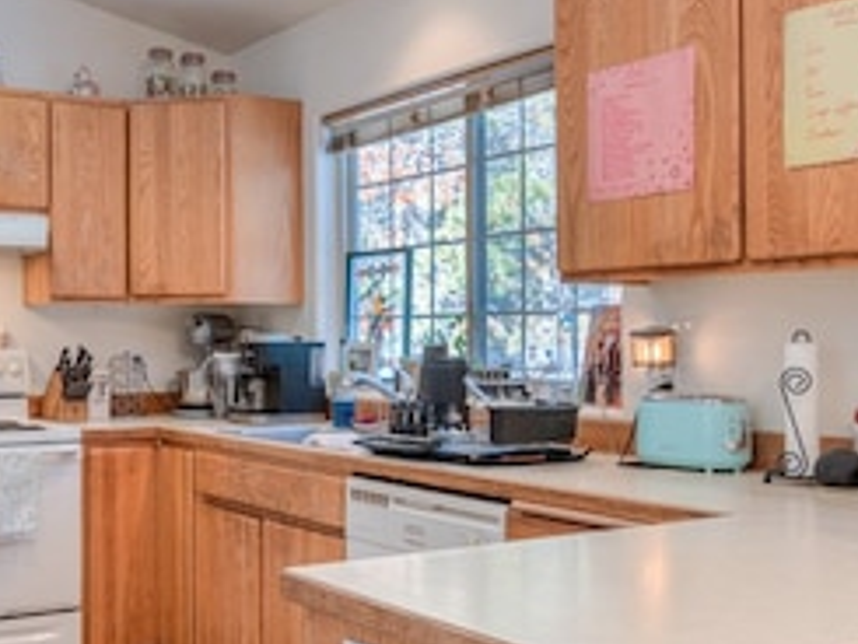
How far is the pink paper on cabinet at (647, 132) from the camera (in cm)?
257.6
